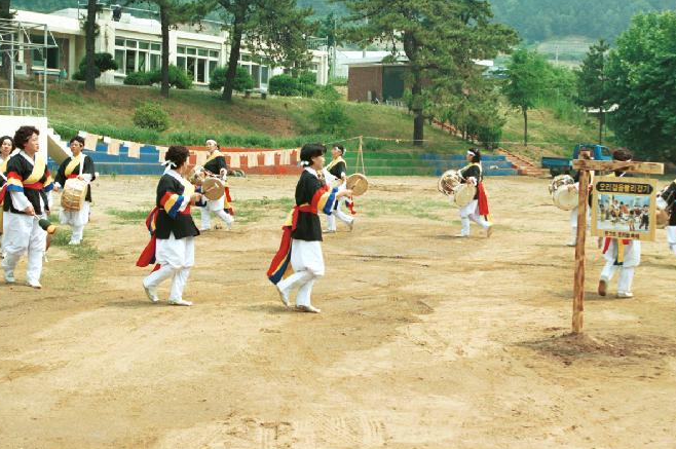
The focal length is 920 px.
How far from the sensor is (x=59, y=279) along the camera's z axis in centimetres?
1282

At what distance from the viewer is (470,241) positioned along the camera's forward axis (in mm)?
18107

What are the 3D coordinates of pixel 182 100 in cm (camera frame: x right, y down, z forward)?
(-848, -678, 5048)

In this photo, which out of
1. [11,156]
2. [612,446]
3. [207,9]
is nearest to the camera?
[612,446]

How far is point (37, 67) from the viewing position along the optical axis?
175ft

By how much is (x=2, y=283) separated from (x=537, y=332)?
706 cm

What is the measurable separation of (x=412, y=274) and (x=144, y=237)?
6034 mm

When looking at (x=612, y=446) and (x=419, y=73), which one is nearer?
(x=612, y=446)

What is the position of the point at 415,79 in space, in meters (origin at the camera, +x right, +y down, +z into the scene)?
(4.14, -7.74, 48.93)

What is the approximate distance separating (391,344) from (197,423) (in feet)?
9.84

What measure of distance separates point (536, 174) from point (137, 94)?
2139 centimetres

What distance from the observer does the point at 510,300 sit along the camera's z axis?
38.9ft

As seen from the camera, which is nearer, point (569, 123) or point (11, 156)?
point (11, 156)

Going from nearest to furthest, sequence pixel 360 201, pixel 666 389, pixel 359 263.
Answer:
1. pixel 666 389
2. pixel 359 263
3. pixel 360 201

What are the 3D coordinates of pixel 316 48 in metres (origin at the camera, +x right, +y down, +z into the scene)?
(-1.76, -14.70, 76.94)

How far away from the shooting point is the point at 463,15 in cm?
6082

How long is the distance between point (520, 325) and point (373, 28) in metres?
38.4

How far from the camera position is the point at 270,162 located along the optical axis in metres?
38.5

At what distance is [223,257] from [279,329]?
581cm

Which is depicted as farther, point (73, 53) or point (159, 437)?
point (73, 53)

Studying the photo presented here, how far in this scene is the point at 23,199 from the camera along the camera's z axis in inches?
459

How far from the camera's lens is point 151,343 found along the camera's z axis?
912cm

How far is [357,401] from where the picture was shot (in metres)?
7.31
